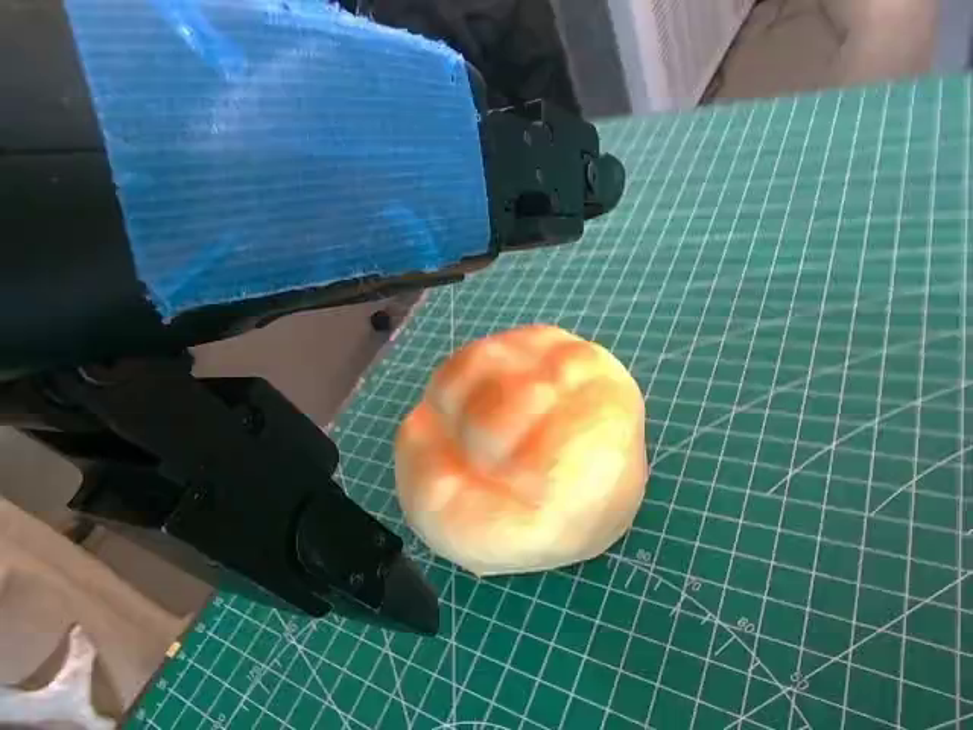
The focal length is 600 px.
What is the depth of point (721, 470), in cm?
17.9
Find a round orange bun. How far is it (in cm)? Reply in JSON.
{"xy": [520, 447], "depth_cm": 15.9}
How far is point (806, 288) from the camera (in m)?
0.216
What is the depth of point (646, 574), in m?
0.166
